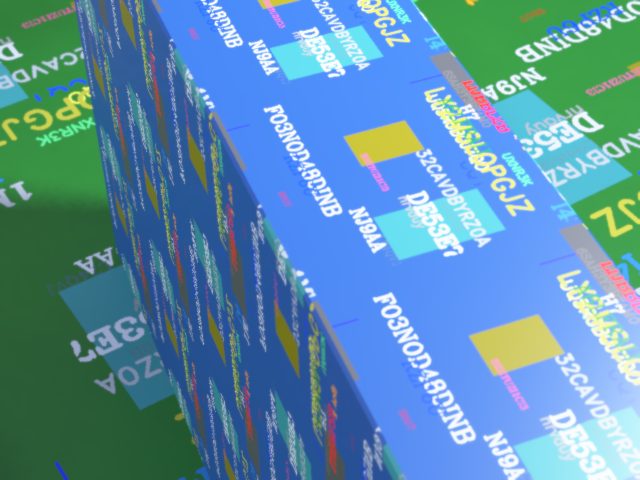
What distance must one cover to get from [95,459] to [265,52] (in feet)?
0.698

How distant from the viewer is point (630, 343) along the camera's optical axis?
27.0 cm

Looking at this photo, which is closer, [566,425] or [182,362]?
[566,425]

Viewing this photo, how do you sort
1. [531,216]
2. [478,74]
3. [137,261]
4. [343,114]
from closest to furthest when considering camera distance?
1. [531,216]
2. [343,114]
3. [137,261]
4. [478,74]

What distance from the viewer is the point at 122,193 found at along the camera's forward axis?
0.509 m

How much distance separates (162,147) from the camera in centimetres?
39.7

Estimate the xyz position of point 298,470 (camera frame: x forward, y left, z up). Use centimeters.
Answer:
(33.5, 0.5, -5.4)

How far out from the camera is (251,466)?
15.72 inches

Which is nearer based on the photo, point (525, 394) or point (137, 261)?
point (525, 394)

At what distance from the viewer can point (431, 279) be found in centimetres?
28.3

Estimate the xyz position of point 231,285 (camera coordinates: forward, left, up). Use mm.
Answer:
(353, 22, -11)

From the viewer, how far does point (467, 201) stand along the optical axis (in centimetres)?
30.0

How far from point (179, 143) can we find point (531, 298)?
0.125m

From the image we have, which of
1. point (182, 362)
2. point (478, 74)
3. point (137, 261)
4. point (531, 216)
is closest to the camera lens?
point (531, 216)

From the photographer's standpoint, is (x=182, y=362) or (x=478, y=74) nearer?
(x=182, y=362)

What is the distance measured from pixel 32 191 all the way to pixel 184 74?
0.283m

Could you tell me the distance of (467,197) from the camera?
0.986ft

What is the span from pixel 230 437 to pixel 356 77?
0.137m

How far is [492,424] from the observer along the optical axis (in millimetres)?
256

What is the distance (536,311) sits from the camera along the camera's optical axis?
0.276 m

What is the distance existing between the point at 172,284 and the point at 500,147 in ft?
0.548

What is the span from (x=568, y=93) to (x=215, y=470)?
0.268 m

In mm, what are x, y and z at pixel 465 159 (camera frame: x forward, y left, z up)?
(309, -32, 18)
